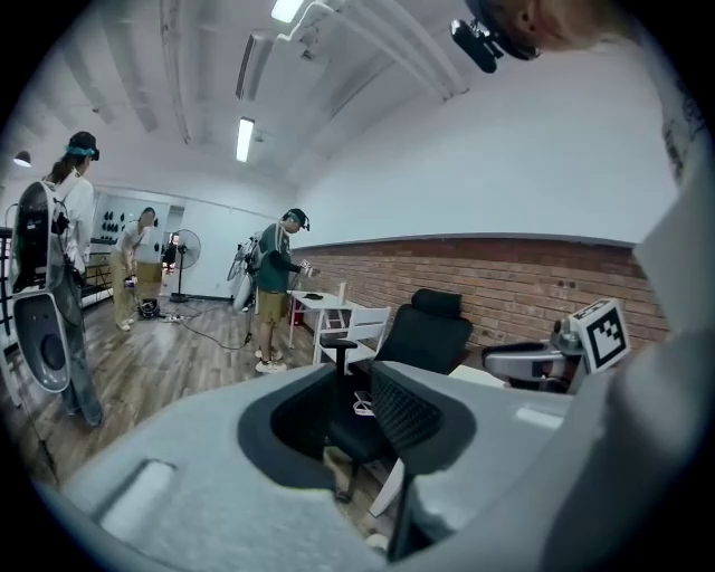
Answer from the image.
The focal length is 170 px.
distance camera to the black office chair at (430,336):
3.1 feet
point (218,322) camera distance:
7.2 feet
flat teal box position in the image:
flat teal box not visible
depth at point (341,162):
7.3 feet
